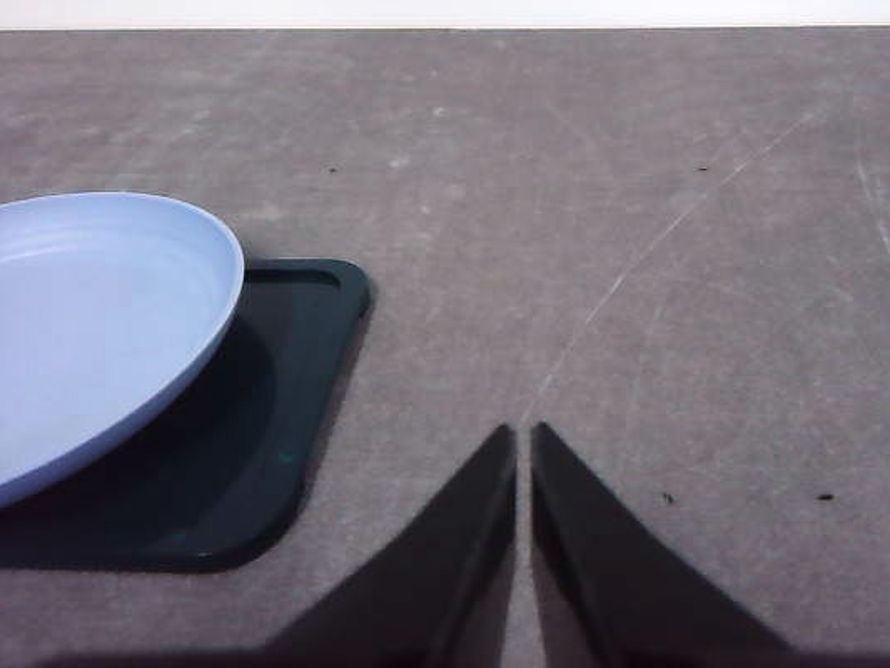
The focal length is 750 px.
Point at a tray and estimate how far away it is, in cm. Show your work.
Position in the image: (254, 451)
Edge pixels: (81, 571), (371, 299)
Size in pixels = √((371 - 81)² + (571 - 299)²) = 398 px
Real size ≈ 15.2 cm
Distance = focal length · real size / size in pixels = 750 · 15.2 / 398 = 28.6 cm
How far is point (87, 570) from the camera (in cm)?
23.6
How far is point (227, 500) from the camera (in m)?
0.251
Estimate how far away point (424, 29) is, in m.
0.701
